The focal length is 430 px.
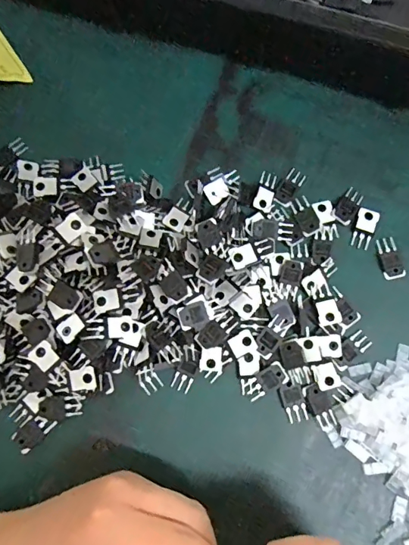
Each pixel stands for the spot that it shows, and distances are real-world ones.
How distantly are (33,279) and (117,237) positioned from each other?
0.204ft

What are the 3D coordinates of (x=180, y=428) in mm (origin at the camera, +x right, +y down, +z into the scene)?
(-17, 108, 299)

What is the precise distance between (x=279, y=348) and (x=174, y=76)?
9.63 inches

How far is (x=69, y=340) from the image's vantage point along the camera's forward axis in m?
0.29

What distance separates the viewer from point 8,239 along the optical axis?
0.30 m

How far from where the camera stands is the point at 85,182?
32.9cm

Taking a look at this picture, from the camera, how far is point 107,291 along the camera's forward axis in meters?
0.29

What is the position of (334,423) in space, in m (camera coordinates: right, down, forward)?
(0.089, 0.104, 0.297)

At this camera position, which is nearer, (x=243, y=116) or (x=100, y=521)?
(x=100, y=521)

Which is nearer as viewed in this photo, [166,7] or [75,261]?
[75,261]

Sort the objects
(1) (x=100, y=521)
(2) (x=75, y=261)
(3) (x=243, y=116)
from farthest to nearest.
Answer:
(3) (x=243, y=116) → (2) (x=75, y=261) → (1) (x=100, y=521)

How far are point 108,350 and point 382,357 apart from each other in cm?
19.4

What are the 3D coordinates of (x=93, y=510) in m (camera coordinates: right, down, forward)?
(-0.056, 0.121, 0.220)

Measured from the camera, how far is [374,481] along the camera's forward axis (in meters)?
0.29

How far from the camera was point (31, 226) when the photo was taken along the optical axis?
299mm

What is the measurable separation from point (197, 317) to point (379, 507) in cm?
17.5

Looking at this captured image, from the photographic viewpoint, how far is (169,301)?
298mm

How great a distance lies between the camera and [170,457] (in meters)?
0.29

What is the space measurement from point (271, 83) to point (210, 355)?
0.759 ft

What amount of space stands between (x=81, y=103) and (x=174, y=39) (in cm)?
9.8

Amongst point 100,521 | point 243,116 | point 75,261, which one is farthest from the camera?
point 243,116

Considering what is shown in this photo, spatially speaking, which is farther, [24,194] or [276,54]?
[276,54]

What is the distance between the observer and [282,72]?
36.3cm
